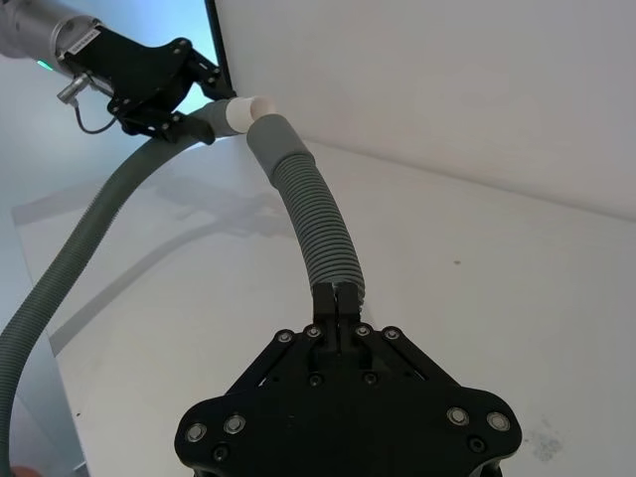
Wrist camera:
(1) What's the distance from my viewpoint to the spot at x=271, y=84?
Options: 1874 mm | 1126 mm | 677 mm | 3119 mm
Solution: 677 mm
(2) Camera-wise, the spot at x=320, y=457 or the spot at x=347, y=60, which is closer?
Options: the spot at x=347, y=60 | the spot at x=320, y=457
Solution: the spot at x=320, y=457
(3) What depth does the camera see the spot at x=238, y=239 at?
Options: 456 mm | 942 mm | 1946 mm | 221 mm
Solution: 456 mm
